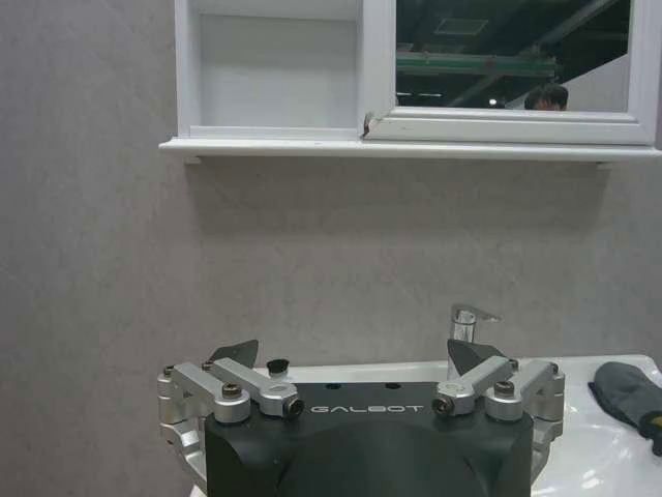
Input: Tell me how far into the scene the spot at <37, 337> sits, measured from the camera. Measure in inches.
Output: 28.0 inches
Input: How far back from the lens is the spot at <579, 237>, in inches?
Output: 31.0 inches
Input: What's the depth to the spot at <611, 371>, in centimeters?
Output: 74.2 centimeters
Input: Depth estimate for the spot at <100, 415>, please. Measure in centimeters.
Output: 73.2 centimeters
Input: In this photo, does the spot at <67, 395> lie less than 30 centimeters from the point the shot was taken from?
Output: no
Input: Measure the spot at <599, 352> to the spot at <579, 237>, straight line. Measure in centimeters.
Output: 24.3 centimeters
